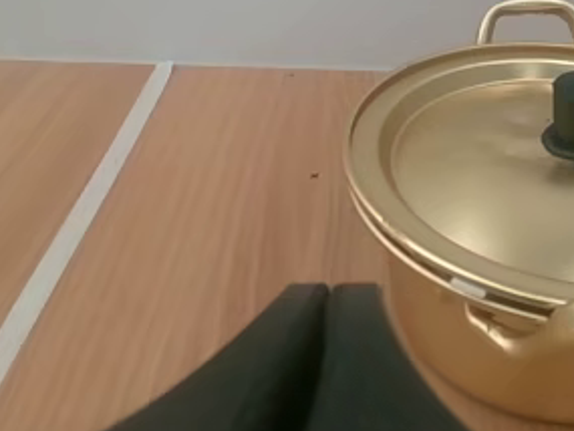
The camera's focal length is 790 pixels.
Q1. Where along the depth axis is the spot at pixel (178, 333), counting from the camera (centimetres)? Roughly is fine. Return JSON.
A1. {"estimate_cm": 32}

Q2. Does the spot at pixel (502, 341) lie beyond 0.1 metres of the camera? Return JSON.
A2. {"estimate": true}

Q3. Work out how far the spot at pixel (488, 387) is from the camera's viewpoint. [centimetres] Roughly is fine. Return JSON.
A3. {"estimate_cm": 27}

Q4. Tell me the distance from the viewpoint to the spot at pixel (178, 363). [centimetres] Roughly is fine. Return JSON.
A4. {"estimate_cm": 31}

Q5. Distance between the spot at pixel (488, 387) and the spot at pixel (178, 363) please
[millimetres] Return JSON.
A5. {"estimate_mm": 115}

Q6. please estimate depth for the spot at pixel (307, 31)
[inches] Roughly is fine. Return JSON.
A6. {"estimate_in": 19}

